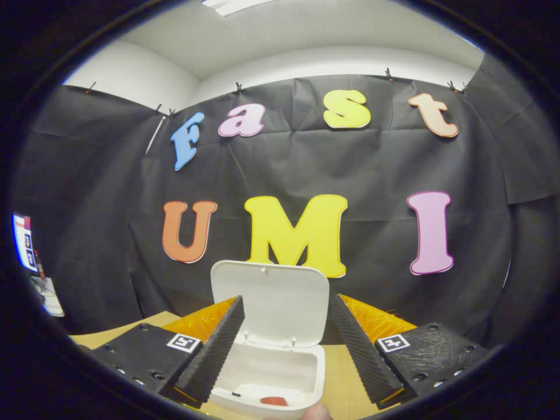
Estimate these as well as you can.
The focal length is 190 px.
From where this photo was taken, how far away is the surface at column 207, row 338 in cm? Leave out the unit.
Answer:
7.3
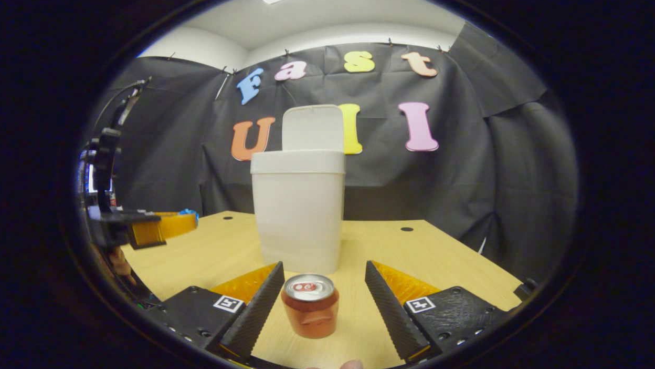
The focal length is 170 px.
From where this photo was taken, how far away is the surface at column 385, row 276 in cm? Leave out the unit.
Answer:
10.8
